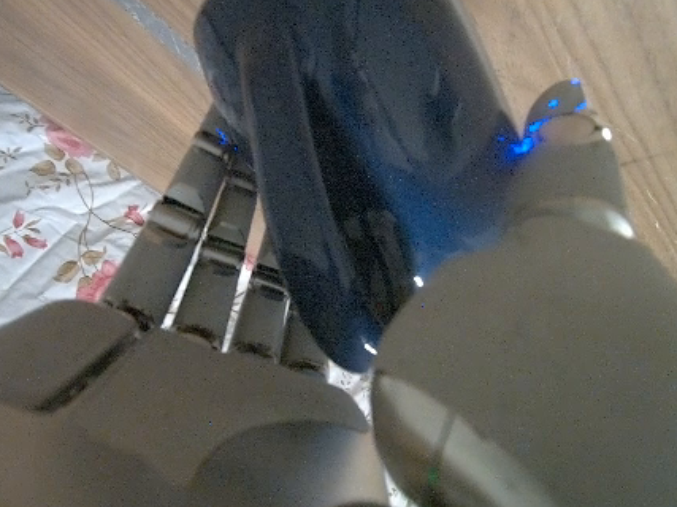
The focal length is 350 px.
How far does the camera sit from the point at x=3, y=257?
35.1 cm
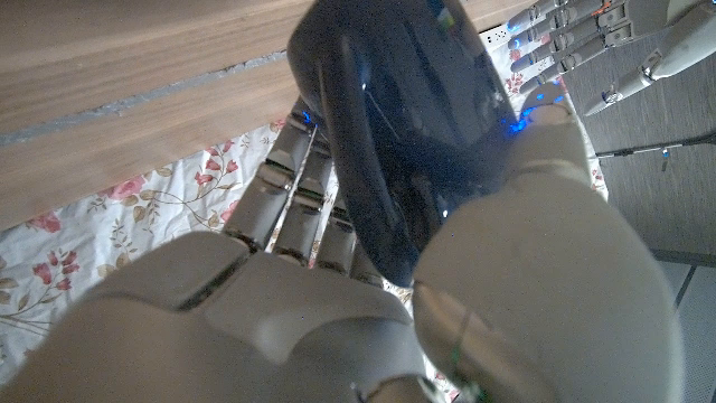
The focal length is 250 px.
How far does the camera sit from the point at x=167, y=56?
18.7 cm
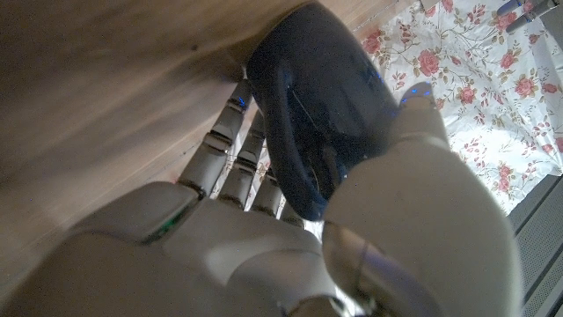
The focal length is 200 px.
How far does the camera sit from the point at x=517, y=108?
73.4 cm
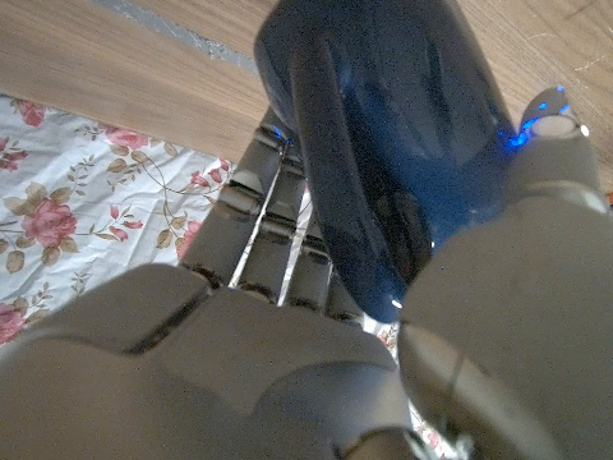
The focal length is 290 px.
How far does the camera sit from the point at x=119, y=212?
45.6 cm
